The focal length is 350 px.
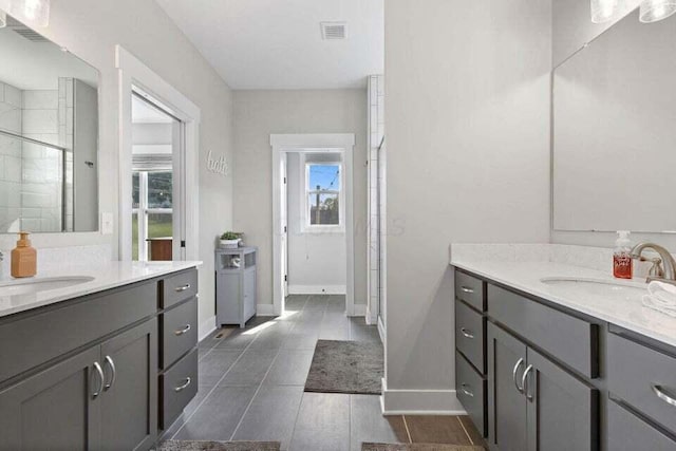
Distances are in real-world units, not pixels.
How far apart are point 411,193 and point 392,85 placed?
2.14 feet

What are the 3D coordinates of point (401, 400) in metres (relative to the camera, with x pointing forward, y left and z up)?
(2.07, -0.37, -1.03)

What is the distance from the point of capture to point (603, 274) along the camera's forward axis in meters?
1.57

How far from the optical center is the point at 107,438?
1.25 metres

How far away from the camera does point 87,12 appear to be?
1867mm

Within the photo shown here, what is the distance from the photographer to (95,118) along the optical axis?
6.29 feet

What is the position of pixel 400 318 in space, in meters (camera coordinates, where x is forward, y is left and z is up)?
(2.09, -0.37, -0.55)

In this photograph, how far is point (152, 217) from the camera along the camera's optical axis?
517 centimetres

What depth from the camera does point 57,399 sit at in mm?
1037

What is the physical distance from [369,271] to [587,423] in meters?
3.05

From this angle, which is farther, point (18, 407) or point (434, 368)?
point (434, 368)

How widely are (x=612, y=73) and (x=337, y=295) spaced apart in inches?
181

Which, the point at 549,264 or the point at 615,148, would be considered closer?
the point at 615,148

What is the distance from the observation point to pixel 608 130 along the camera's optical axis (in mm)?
1645

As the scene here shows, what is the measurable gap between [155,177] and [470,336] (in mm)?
5037

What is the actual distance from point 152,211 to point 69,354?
14.8ft

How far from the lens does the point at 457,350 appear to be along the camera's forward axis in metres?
2.02

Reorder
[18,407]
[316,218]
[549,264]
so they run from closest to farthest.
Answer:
[18,407]
[549,264]
[316,218]

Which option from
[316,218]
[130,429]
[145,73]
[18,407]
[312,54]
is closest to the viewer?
[18,407]

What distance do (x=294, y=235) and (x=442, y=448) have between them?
14.3ft

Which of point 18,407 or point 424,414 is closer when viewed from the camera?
point 18,407

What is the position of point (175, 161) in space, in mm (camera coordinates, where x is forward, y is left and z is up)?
(3188, 1463, 581)

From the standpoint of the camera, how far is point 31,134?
155cm
